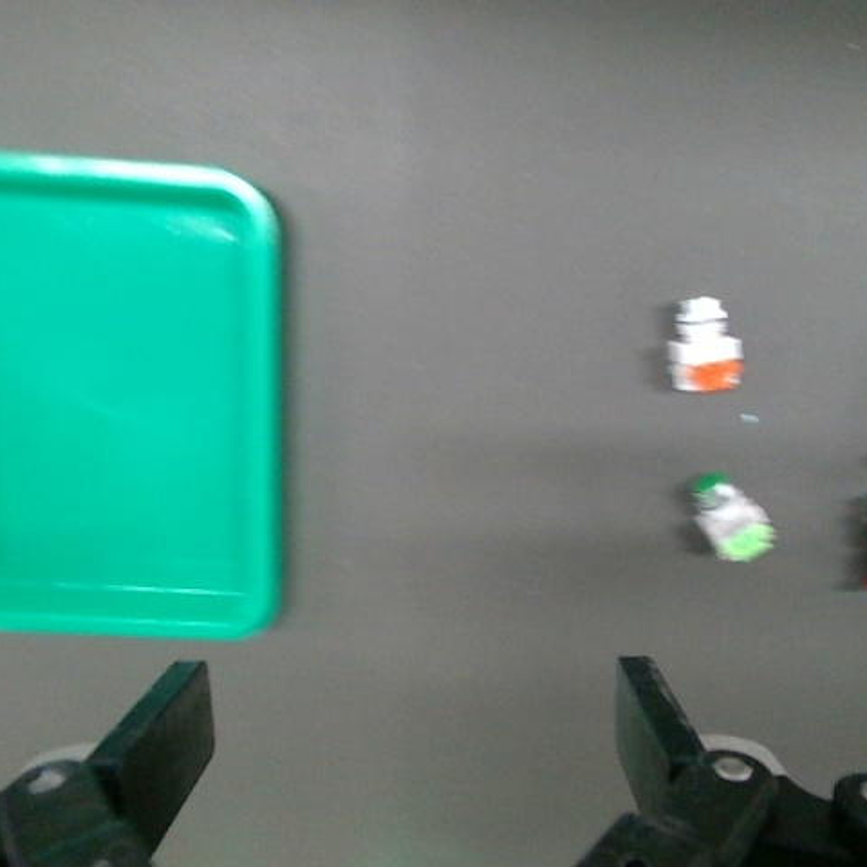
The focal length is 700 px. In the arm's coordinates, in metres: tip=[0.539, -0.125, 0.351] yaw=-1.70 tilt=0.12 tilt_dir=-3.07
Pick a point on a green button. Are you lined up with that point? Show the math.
Green button: at (734, 521)
Spot straight below the gripper: (434, 425)
Error right in the image ≈ 0.217 m
Error up in the image ≈ -0.072 m
Image right, in the arm's axes = (cos(yaw), sin(yaw)) = (cos(-1.70), sin(-1.70)) = (-0.129, -0.992)
Image up, in the arm's axes = (-sin(yaw), cos(yaw)) = (0.992, -0.129)
Move = error right × image right + error up × image up = 0.217 × (-0.129, -0.992) + (-0.072) × (0.992, -0.129) = (-0.099, -0.206) m
Goal = tip + move = (0.539, -0.125) + (-0.099, -0.206) = (0.440, -0.331) m
Distance to move = √((-0.099)² + (-0.206)²) = 0.229 m
Lined up (within 0.02 m)? 0.229 ≥ 0.02, so no
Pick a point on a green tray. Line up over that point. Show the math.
Green tray: at (266, 416)
Spot straight below the gripper: (434, 425)
Error right in the image ≈ -0.114 m
Error up in the image ≈ 0.014 m
Image right, in the arm's axes = (cos(yaw), sin(yaw)) = (cos(-1.70), sin(-1.70)) = (-0.129, -0.992)
Image up, in the arm's axes = (-sin(yaw), cos(yaw)) = (0.992, -0.129)
Move = error right × image right + error up × image up = -0.114 × (-0.129, -0.992) + 0.014 × (0.992, -0.129) = (0.029, 0.111) m
Goal = tip + move = (0.539, -0.125) + (0.029, 0.111) = (0.568, -0.014) m
Distance to move = √(0.029² + 0.111²) = 0.115 m
Lined up already (within 0.02 m)? 0.115 ≥ 0.02, so no
